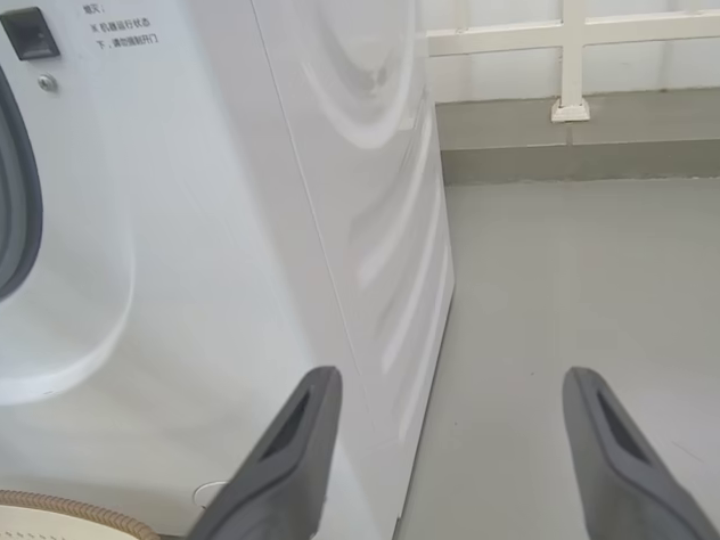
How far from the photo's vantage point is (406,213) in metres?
0.571

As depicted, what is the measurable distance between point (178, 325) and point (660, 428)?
0.514 m

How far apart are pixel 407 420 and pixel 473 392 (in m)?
0.144

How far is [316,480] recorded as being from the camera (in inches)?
3.51

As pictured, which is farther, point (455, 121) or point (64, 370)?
point (455, 121)

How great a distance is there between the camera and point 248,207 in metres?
0.298

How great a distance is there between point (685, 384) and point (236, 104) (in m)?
0.597

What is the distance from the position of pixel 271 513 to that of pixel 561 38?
1185 mm

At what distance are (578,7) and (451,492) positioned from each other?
3.004 ft

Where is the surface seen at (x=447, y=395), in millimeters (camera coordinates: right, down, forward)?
(108, 158, 684)

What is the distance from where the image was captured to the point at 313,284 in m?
0.356

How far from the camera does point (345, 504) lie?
448 millimetres

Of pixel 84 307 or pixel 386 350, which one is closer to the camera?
pixel 84 307

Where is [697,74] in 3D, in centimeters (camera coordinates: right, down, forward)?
(70.9, -41.5, 114.7)

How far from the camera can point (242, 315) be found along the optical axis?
344 mm

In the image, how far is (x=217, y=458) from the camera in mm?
447

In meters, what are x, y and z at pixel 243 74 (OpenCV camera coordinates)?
(-0.054, -0.091, 0.286)

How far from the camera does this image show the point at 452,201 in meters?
1.098

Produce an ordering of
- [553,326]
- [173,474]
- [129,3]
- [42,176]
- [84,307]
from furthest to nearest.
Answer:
[553,326]
[173,474]
[84,307]
[42,176]
[129,3]

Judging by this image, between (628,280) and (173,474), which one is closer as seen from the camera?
(173,474)

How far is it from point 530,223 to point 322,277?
0.695 m

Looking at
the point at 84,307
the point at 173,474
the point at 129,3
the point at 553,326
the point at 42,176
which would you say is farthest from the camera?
the point at 553,326

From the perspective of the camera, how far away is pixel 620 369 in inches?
25.91
